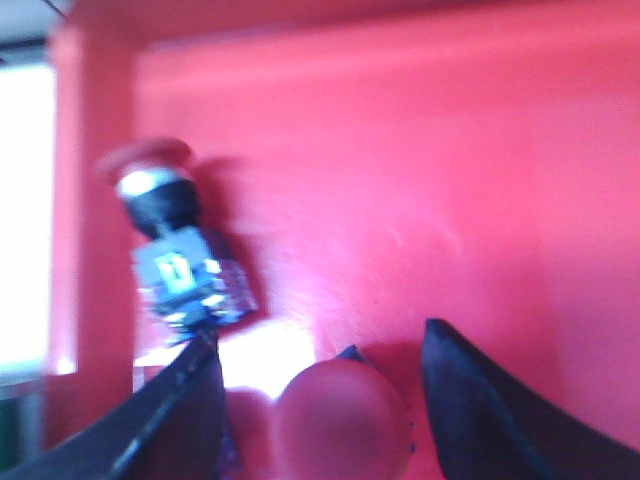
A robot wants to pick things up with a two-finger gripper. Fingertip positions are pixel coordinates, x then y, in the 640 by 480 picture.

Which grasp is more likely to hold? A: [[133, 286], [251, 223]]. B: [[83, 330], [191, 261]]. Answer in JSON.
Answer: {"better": "A", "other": "finger_hits_object"}

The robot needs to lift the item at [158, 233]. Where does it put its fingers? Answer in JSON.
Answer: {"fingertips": [[135, 278], [246, 219]]}

